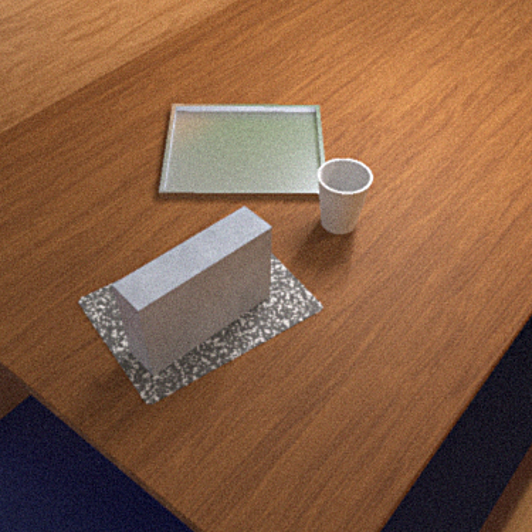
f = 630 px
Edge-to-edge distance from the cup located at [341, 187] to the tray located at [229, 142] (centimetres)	2.6
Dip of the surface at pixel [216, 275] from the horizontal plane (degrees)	90
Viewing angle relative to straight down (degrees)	43
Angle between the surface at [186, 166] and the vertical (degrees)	90
